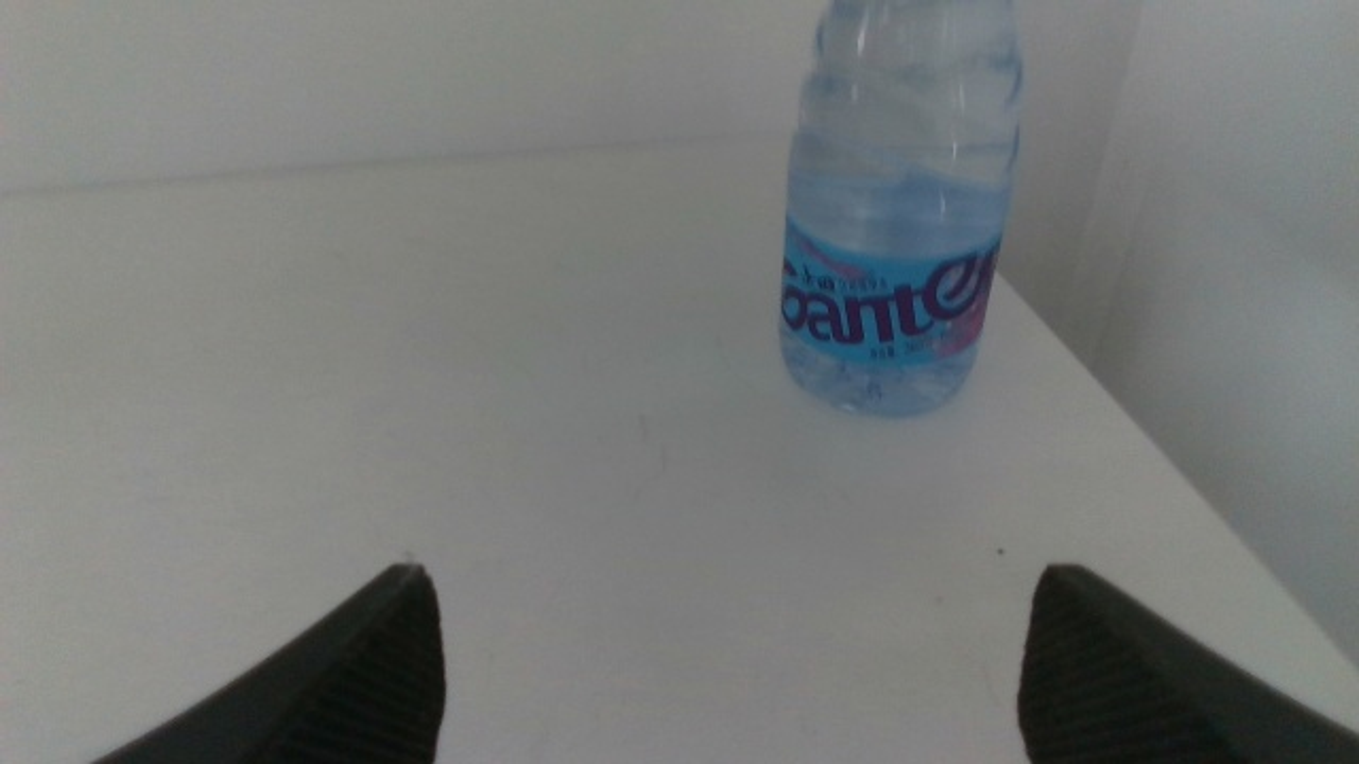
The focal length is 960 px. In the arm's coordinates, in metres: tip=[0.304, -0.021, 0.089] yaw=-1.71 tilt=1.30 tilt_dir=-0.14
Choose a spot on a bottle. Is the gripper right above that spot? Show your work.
Bottle: pixel (907, 124)
Where the gripper would land: below the image
Error right in the image ~ 0.051 m
Error up in the image ~ 0.166 m
Image right, in the arm's axes = (cos(yaw), sin(yaw)) = (cos(-1.71), sin(-1.71)) = (-0.139, -0.990)
Image up, in the arm's axes = (-sin(yaw), cos(yaw)) = (0.990, -0.139)
Move = error right * image right + error up * image up = 0.051 * (-0.139, -0.990) + 0.166 * (0.990, -0.139) = (0.157, -0.074) m
Target = tip + move = (0.304, -0.021) + (0.157, -0.074) = (0.461, -0.095) m
Distance to move = sqrt(0.157**2 + (-0.074)**2) = 0.174 m
Lined up (within 0.02 m)? 0.174 >= 0.02, so no
